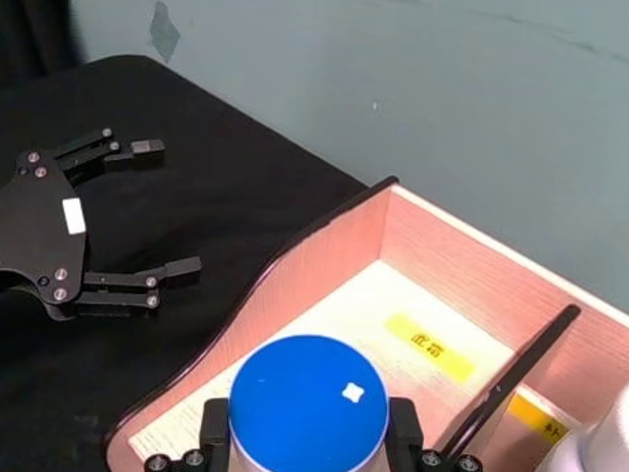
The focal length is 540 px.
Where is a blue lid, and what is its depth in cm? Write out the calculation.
Position in the image: (306, 398)
Endpoints: (230, 408), (387, 408)
Span in the image = 387 - 230 = 157 px
Real span: about 4.4 cm
Depth = focal length * real span / span in the image = 540 * 4.4 / 157 = 15.1 cm
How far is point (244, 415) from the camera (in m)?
0.152
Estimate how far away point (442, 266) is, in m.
0.284
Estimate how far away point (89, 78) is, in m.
0.681
